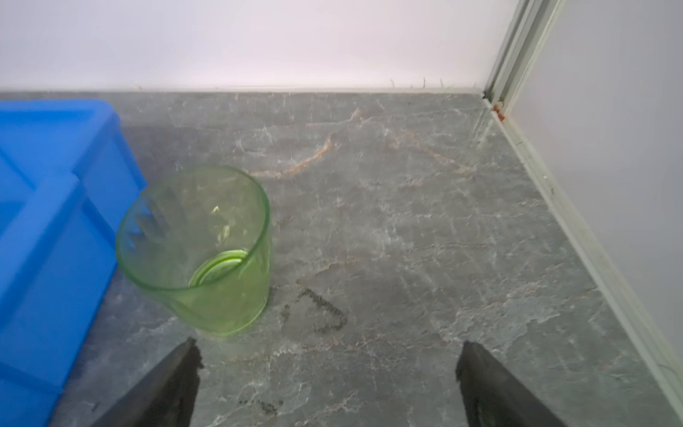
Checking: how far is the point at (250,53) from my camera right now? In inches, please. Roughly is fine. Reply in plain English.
The depth of the point at (250,53) is 16 in.
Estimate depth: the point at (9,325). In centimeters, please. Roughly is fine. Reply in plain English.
From the viewpoint of this photo, the point at (9,325) is 15 cm away.
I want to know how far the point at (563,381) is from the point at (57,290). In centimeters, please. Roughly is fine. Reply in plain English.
distance from the point at (563,381) to the point at (57,290) is roughly 33 cm
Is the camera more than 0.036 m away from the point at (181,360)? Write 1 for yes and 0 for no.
1
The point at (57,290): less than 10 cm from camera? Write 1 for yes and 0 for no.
0
